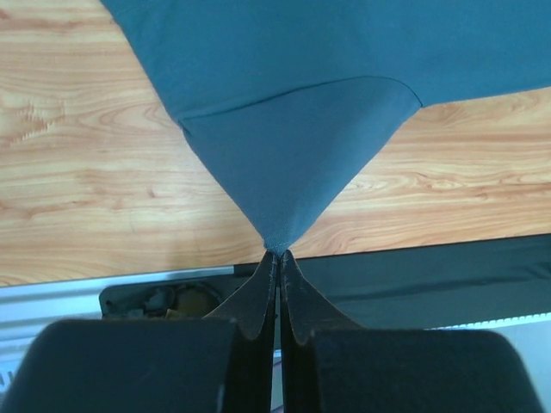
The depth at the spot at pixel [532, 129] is 39.0 centimeters.
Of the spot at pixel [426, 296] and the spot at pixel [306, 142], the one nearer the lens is the spot at pixel [306, 142].
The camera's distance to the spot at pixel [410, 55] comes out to 33.0 centimeters.
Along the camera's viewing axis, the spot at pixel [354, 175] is 36.1 centimeters out.
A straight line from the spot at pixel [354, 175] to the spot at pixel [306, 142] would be 6.6 centimeters long.
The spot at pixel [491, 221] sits 41.6 centimeters from the camera.
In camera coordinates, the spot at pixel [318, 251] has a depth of 39.5 centimeters.
